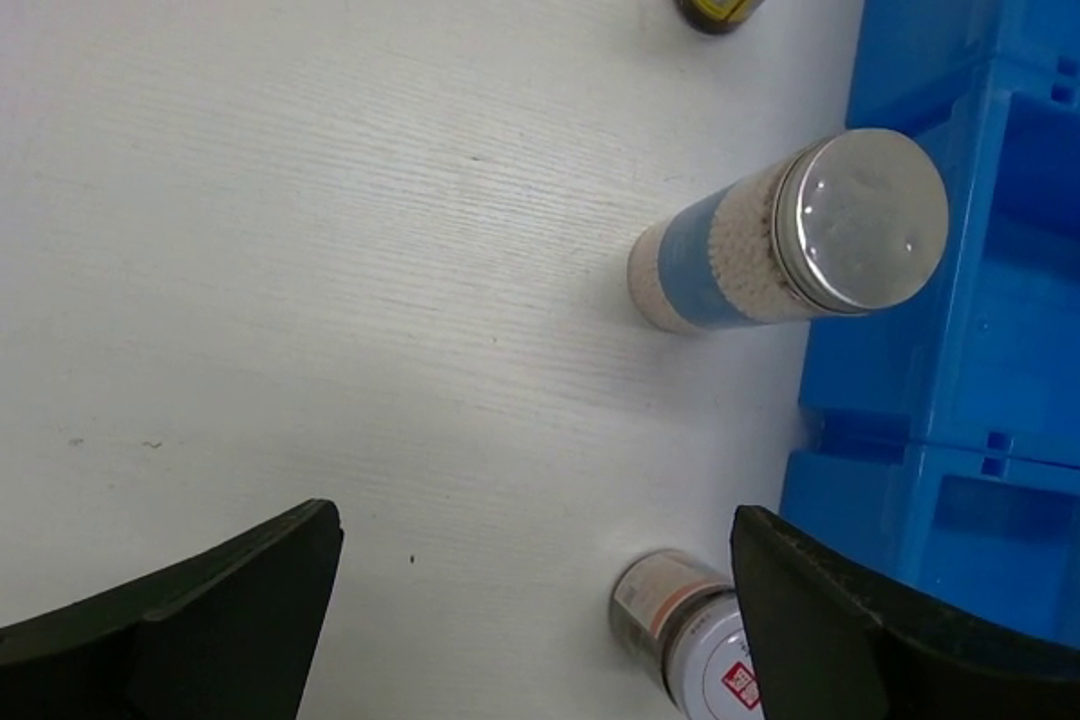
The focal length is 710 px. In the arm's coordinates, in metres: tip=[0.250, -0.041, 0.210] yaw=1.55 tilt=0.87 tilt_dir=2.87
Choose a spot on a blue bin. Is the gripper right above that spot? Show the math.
Blue bin: pixel (1030, 545)
Where the gripper would land: (434, 453)
Offset right in the image ~ 0.359 m
Offset up in the image ~ -0.063 m
Image right, in the arm's axes = (cos(yaw), sin(yaw)) = (cos(1.55), sin(1.55)) = (0.021, 1.000)
Image up, in the arm's axes = (-sin(yaw), cos(yaw)) = (-1.000, 0.021)
Move = offset right * image right + offset up * image up = 0.359 * (0.021, 1.000) + (-0.063) * (-1.000, 0.021) = (0.071, 0.358) m
Goal = tip + move = (0.250, -0.041) + (0.071, 0.358) = (0.321, 0.317) m
Length of the move = sqrt(0.071**2 + 0.358**2) = 0.365 m
Lined up (within 0.02 m)? 0.365 >= 0.02, so no
